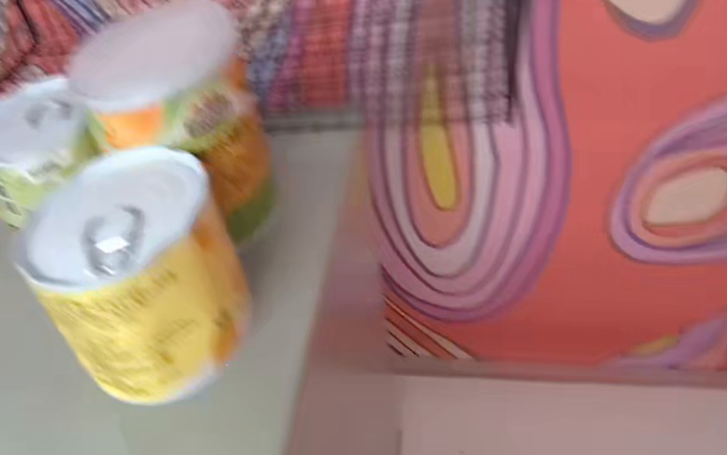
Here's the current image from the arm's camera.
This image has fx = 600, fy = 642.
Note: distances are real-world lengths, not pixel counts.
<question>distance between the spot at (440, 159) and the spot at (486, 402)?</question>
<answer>That's roughly 24.0cm.</answer>
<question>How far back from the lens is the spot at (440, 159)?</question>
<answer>Roughly 55.5cm.</answer>
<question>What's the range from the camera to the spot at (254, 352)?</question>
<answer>Looks like 23.5cm.</answer>
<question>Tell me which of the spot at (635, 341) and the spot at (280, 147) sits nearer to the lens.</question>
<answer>Closer: the spot at (280, 147)</answer>
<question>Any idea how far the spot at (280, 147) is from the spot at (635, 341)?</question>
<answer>Roughly 46.5cm in a straight line.</answer>
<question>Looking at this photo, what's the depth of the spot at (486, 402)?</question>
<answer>It's 62.0cm away.</answer>
